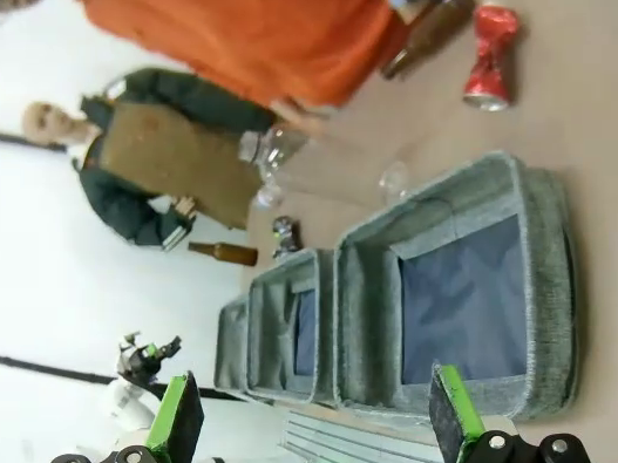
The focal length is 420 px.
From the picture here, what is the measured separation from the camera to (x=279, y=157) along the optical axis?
538 mm

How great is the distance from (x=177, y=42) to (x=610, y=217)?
77.2 centimetres

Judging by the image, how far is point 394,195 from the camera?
0.598 meters

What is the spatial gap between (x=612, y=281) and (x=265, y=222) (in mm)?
952

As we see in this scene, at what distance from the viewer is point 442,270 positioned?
471 mm

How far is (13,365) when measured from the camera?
50.47 inches

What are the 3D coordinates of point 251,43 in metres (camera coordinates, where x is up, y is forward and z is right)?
(0.351, 0.740, -0.105)

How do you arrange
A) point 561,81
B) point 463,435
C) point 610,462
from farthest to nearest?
point 561,81, point 610,462, point 463,435

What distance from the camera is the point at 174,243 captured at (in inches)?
60.46

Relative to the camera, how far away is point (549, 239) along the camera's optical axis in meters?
0.309

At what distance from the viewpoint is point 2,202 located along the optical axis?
51.89 inches

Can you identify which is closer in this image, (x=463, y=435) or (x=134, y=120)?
(x=463, y=435)

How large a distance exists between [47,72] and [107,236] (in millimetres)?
723

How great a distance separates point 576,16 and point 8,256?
1740mm

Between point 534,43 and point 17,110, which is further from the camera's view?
point 17,110

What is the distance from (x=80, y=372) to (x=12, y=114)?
105.4 centimetres

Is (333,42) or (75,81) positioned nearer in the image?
(333,42)

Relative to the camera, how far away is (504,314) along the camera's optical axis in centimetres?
37.4

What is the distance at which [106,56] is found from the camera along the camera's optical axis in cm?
146.0

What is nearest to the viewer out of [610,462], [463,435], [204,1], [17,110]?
[463,435]

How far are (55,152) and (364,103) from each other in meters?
1.222

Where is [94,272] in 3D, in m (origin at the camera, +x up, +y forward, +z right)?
(-0.143, 1.436, -0.792)

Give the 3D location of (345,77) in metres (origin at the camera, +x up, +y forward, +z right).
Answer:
(0.295, 0.783, 0.070)
